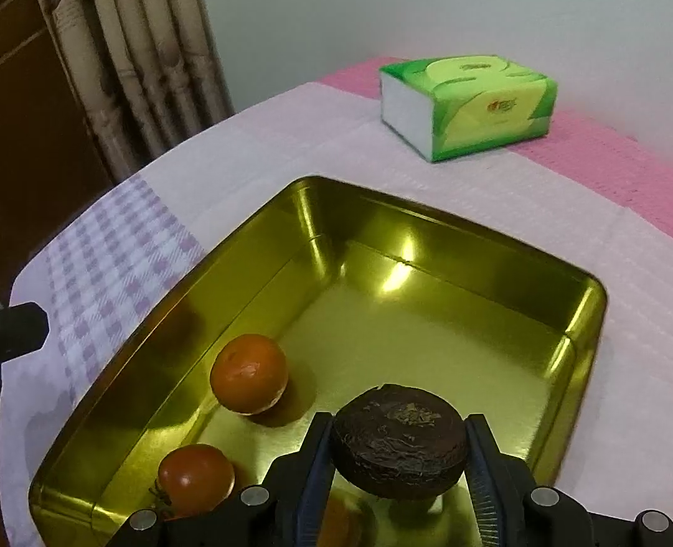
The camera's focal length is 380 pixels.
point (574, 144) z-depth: 30.3 centimeters.
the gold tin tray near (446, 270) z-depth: 20.3 centimeters.
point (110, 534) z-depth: 14.1 centimeters.
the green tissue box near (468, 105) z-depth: 26.4 centimeters.
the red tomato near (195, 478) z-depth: 13.4 centimeters.
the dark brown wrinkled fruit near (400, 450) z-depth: 9.3 centimeters.
